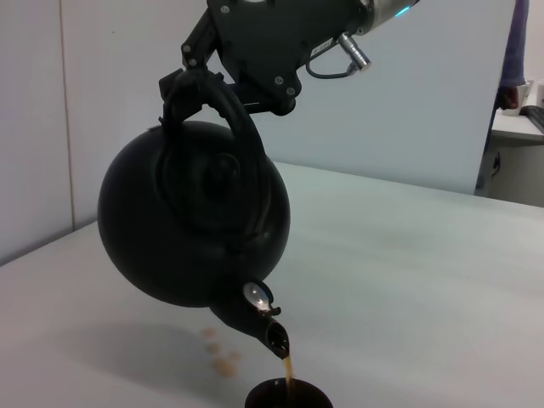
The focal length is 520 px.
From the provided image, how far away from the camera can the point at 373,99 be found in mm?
833

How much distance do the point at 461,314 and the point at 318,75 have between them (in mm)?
498

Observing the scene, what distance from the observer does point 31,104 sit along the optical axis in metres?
0.504

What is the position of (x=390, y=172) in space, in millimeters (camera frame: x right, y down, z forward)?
(206, -54, 856)

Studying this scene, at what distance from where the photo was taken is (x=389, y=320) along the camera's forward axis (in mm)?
446

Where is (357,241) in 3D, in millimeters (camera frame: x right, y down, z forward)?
(106, 42, 603)

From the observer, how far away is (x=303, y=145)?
2.969ft

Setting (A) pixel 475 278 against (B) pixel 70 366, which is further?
(A) pixel 475 278

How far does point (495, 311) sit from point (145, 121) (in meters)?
0.464

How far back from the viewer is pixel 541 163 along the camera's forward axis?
1.917m

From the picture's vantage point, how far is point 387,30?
2.599 feet

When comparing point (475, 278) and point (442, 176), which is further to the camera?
point (442, 176)

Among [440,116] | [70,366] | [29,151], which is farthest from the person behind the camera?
[440,116]

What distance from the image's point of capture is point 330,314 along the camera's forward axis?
1.478 ft

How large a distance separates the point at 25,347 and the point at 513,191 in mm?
1939

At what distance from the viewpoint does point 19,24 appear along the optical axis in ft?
1.552

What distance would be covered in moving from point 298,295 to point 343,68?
0.480 m
